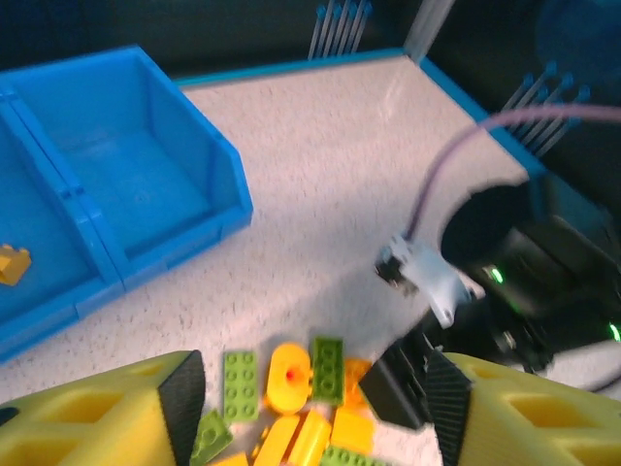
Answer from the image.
To place the blue tray at (134,169) at the green lego at (240,364), the robot would have to move it horizontally to the right in the image.
Seen from the camera, the offset of the green lego at (240,364) from the green brick at (214,437) is 1.2 centimetres to the right, 4.5 centimetres up and 5.1 centimetres forward.
Vertical direction of the green lego at (240,364) from the blue tray at (134,169) in the frame: down
Camera depth of the blue tray at (134,169) relative to the green brick at (214,437): farther.
